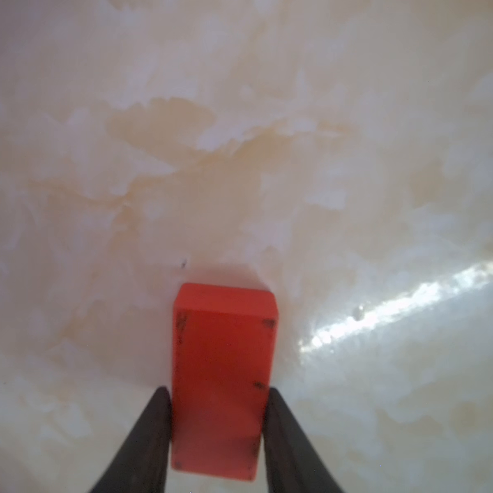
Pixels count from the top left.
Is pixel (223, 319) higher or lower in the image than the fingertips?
In the image, pixel (223, 319) appears higher than the fingertips.

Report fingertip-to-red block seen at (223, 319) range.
The red block seen at (223, 319) is 1.5 inches away.

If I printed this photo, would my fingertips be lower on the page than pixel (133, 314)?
Yes.

